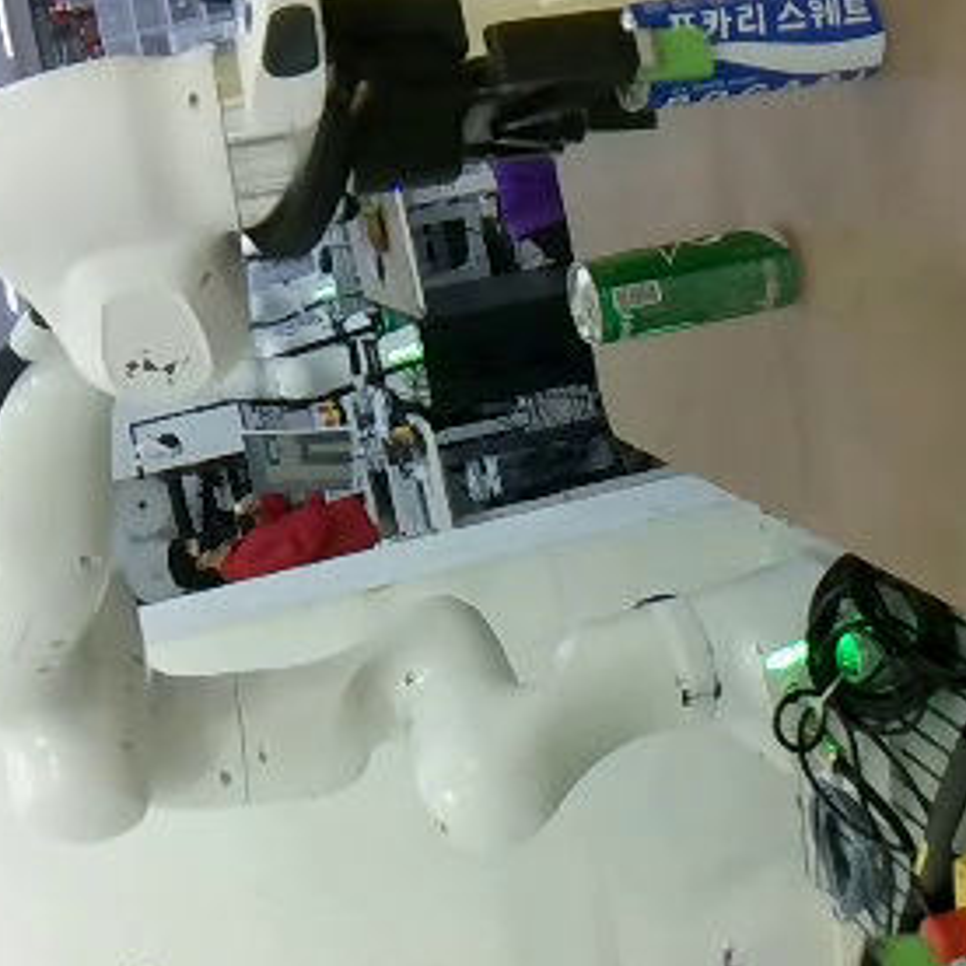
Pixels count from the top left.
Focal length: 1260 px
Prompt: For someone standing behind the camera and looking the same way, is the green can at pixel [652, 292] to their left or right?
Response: right

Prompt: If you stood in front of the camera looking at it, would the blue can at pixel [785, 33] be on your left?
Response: yes

